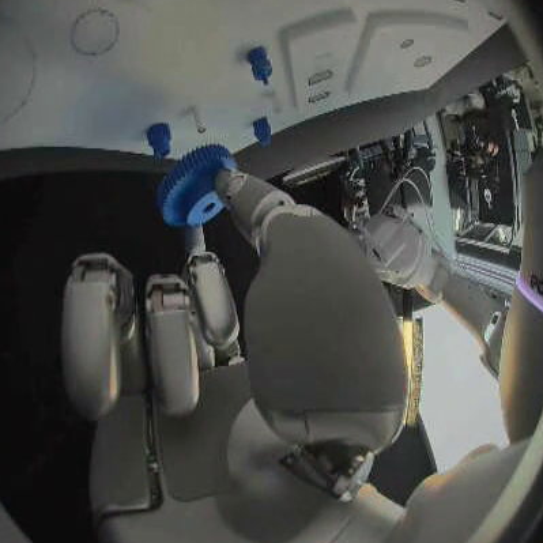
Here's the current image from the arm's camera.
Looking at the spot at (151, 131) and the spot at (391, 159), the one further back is the spot at (391, 159).
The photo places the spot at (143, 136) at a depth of 0.125 metres.
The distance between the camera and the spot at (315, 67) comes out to 0.117 metres.
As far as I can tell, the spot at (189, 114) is 0.132 metres from the camera.
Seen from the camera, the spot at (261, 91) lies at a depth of 0.141 metres.
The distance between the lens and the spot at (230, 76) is 0.108 metres.
